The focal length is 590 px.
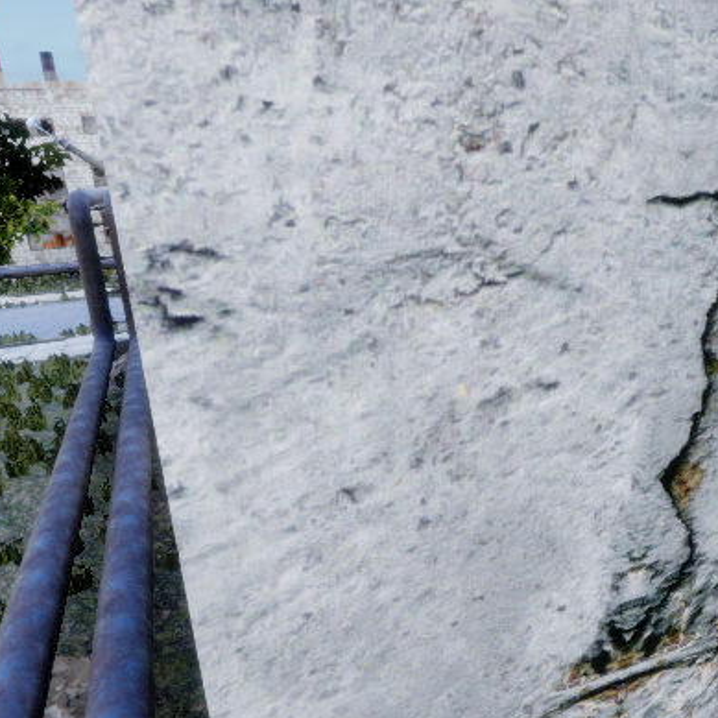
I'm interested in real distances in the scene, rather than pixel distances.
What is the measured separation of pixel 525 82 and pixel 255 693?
1439 millimetres

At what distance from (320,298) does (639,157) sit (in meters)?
0.77

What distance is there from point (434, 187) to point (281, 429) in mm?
564

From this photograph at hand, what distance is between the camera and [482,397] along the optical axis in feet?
4.35

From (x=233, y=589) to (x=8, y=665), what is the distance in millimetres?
5668

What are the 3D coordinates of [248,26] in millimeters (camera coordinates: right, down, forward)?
(-179, -538, 985)

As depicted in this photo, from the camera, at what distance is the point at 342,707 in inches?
56.8

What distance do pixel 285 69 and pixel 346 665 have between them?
51.2 inches

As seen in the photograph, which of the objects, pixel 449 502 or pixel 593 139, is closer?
pixel 593 139

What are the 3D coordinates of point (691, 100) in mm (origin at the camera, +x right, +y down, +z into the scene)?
(718, -555, 1293)

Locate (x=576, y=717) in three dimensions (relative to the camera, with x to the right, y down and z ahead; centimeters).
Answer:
(67, 110, 175)

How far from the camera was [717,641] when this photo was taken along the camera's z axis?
1879 millimetres

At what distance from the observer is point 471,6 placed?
1.09 m

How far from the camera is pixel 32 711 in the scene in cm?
510

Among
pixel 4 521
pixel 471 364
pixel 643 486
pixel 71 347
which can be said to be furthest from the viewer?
pixel 71 347

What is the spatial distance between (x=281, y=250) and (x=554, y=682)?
4.80ft

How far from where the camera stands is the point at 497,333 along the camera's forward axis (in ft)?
4.24

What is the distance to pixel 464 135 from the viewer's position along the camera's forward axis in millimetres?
1151

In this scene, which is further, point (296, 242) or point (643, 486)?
point (643, 486)

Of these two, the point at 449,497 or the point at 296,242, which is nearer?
the point at 296,242

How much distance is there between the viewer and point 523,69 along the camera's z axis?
3.78ft

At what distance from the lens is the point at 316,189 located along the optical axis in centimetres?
109

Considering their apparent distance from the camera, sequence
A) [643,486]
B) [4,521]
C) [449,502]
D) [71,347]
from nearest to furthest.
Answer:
[449,502], [643,486], [4,521], [71,347]
